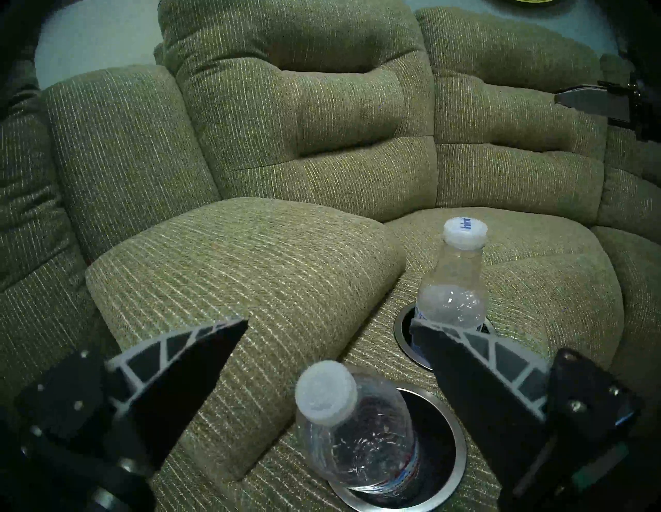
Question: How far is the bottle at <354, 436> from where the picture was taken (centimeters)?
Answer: 10.4 cm.

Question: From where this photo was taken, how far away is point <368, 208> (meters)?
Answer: 0.630 m.

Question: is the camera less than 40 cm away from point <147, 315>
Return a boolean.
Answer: True

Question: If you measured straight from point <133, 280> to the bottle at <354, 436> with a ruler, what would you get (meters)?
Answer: 0.244 m.

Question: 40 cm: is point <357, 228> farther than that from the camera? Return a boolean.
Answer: False

